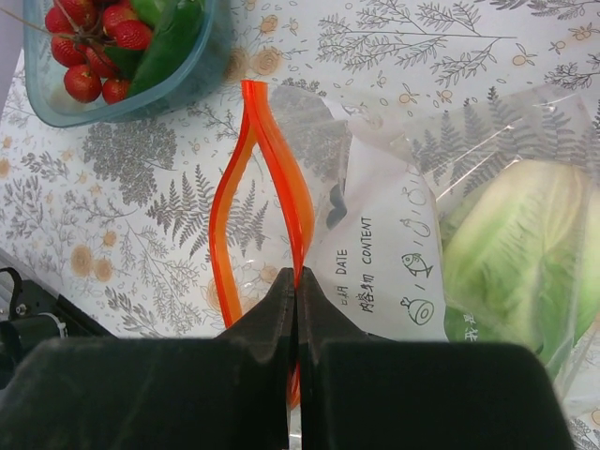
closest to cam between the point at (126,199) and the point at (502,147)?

point at (502,147)

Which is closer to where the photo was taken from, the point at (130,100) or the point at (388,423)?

point at (388,423)

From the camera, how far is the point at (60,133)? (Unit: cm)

49.0

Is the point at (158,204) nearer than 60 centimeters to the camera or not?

Yes

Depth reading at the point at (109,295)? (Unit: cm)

43.8

